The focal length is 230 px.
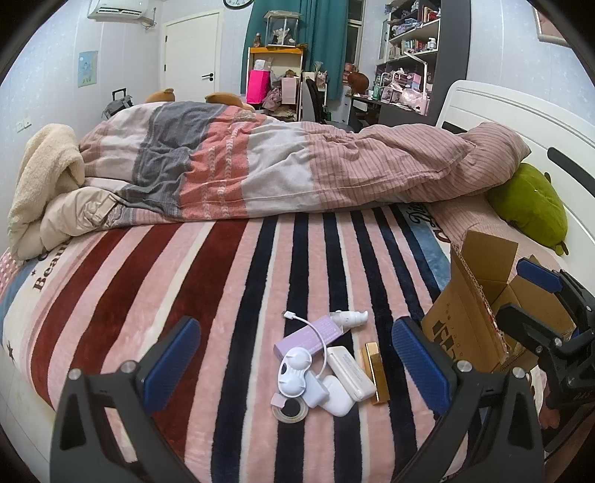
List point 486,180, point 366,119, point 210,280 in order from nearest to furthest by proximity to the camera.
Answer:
point 210,280, point 486,180, point 366,119

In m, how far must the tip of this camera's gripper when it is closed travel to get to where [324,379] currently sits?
0.171

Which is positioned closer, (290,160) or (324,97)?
(290,160)

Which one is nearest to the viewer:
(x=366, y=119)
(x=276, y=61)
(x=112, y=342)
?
(x=112, y=342)

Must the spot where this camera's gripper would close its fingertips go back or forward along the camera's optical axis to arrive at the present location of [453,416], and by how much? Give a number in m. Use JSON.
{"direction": "back", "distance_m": 0.091}

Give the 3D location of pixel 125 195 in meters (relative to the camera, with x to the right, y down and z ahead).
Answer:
(-0.429, -0.141, 0.441)

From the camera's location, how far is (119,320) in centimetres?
26.4

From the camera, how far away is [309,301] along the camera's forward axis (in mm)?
350

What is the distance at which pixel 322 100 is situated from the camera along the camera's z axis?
6.922 feet

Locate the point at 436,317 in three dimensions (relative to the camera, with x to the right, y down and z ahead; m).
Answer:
(0.205, 0.097, 0.281)

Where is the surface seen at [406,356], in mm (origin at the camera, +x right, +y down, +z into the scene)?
(51, 48, 89)

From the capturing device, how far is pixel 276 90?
2020 millimetres

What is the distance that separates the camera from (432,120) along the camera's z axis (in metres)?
1.099

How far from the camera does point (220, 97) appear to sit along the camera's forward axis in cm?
58.4

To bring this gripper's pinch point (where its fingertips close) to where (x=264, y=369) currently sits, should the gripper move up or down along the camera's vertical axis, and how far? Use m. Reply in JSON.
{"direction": "down", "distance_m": 0.113}

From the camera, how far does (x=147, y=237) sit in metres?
0.416

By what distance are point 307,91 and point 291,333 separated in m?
1.898

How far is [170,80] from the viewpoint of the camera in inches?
81.69

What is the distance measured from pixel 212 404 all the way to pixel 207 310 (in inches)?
5.57

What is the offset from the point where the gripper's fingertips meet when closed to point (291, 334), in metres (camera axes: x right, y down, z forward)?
(-0.006, 0.070, 0.144)

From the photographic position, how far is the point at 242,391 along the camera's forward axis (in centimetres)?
22.9

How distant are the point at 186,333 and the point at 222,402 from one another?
0.617ft

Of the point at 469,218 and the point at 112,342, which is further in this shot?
the point at 469,218

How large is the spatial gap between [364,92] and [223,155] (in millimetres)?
2063

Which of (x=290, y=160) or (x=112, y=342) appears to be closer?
(x=112, y=342)

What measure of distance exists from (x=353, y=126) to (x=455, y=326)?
7.489 ft

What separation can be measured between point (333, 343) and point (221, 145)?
46.3 cm
